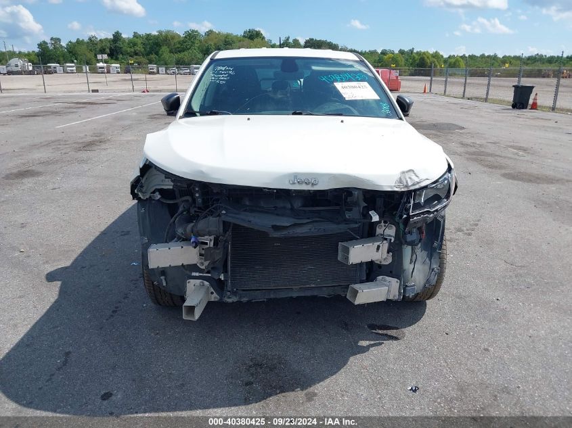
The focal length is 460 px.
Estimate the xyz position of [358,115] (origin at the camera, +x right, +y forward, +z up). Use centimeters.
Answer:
(65, 411, 88)

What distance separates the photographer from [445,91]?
29000 mm

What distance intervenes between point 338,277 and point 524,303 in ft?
5.86

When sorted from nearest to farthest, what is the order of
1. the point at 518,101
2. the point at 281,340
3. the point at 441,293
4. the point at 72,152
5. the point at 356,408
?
the point at 356,408, the point at 281,340, the point at 441,293, the point at 72,152, the point at 518,101

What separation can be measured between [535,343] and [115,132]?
39.2 ft

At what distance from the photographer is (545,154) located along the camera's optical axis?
9836 millimetres

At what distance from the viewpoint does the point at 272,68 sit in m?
4.54

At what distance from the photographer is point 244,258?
3.02m

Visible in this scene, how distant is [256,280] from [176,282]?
22.1 inches

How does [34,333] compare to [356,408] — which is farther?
[34,333]

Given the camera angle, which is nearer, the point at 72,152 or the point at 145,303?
the point at 145,303

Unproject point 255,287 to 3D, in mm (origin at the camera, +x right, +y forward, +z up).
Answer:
(-201, 3021, -483)

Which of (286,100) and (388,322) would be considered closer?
(388,322)

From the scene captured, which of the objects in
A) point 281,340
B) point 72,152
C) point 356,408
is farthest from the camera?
point 72,152

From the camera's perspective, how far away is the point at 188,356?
9.97 feet

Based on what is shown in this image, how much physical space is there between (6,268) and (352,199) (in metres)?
3.47

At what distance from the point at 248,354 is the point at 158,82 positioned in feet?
143

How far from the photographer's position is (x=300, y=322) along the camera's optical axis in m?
3.45

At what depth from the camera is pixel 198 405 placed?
261cm

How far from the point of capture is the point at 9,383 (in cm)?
276

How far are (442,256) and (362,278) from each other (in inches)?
30.6

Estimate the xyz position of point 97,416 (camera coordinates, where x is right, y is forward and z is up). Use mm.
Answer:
(-1034, 2512, -1112)

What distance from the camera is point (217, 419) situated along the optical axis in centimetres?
250
